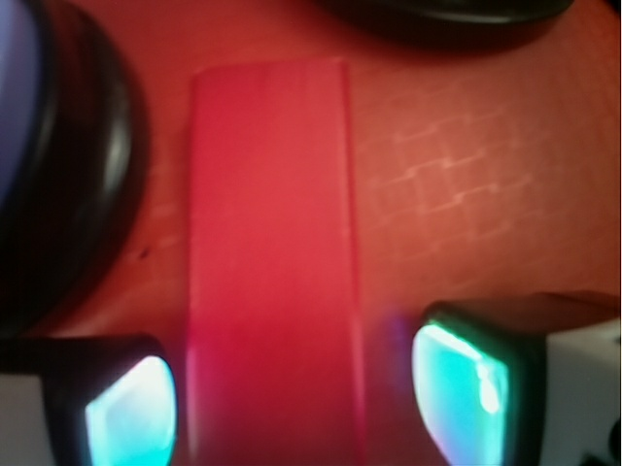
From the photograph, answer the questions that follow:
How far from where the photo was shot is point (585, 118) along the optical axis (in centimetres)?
6.6

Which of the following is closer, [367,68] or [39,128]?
[39,128]

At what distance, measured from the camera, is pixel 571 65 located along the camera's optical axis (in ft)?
0.221

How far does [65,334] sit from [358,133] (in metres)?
0.073

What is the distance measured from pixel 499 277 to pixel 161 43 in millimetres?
88

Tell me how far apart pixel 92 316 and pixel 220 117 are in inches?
1.84

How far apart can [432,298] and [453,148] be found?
3.1cm

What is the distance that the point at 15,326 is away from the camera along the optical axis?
2.36 inches

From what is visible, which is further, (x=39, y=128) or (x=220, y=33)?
(x=220, y=33)

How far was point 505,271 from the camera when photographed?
6.1cm

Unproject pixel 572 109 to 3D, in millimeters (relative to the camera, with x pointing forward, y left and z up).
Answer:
(66, -63, 29)

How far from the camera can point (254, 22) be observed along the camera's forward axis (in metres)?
0.070

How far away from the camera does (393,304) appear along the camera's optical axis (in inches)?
2.41

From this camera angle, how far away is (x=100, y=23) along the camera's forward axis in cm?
7.1

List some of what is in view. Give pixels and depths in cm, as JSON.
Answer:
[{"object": "red block", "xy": [273, 261], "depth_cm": 5.3}]

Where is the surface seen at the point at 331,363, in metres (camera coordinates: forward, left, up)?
(0.051, -0.006, -0.020)

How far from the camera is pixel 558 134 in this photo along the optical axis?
0.065 m
